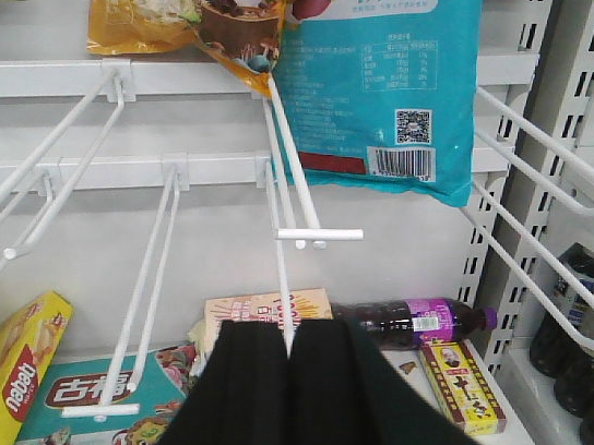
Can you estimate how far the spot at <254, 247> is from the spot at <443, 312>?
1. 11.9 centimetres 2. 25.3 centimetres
2
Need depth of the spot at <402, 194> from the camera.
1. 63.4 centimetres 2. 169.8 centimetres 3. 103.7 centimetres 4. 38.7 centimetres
1
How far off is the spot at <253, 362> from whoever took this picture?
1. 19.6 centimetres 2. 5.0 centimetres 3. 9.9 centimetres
3
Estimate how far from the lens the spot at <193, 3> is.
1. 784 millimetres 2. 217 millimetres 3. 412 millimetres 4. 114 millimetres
3
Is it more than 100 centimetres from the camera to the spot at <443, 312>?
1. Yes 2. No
2
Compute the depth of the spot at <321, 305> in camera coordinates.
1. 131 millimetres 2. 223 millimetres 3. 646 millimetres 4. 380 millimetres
3
